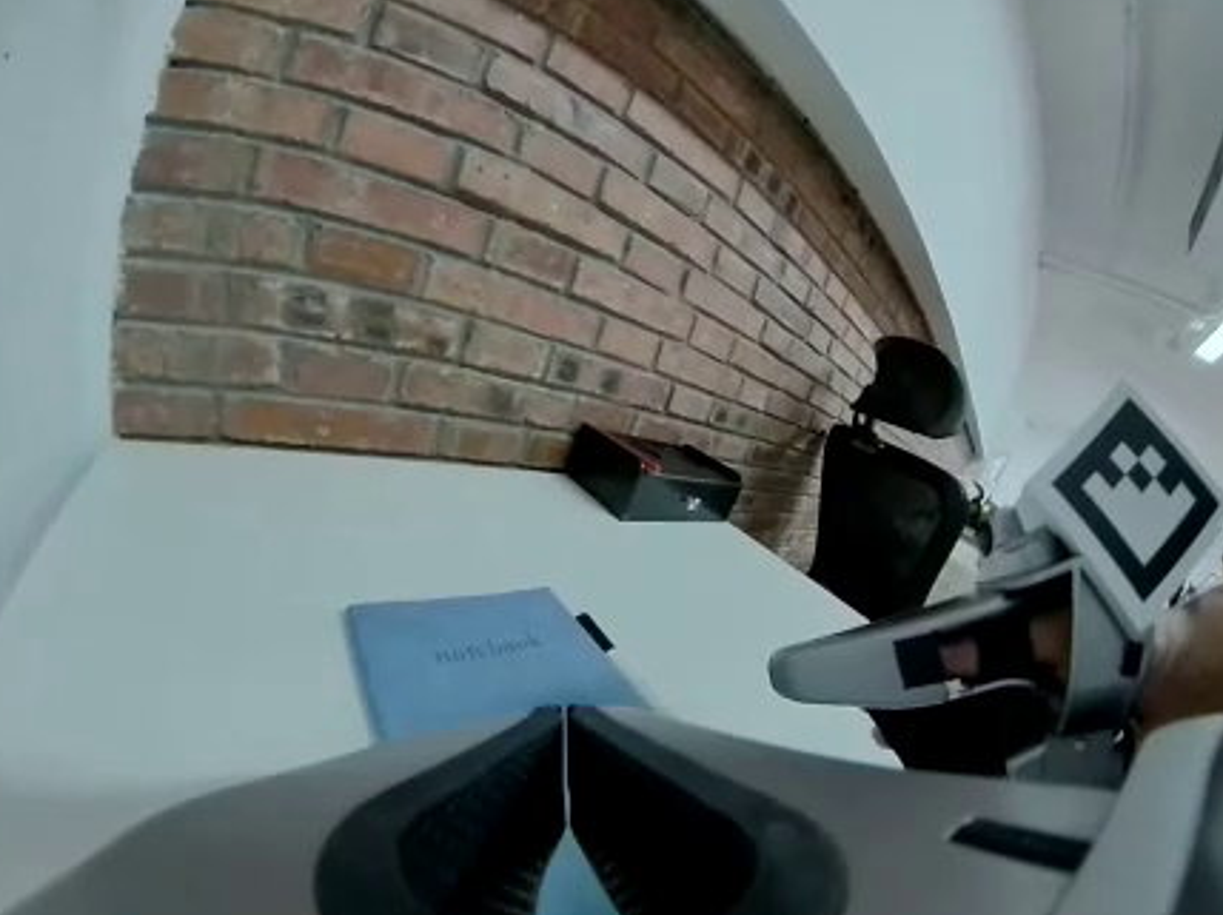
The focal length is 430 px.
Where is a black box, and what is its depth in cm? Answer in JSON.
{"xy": [637, 480], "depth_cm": 51.9}
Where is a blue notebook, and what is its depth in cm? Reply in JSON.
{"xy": [446, 662], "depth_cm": 23.3}
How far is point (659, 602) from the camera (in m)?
0.384
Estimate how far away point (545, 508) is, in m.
0.499
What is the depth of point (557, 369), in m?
0.552
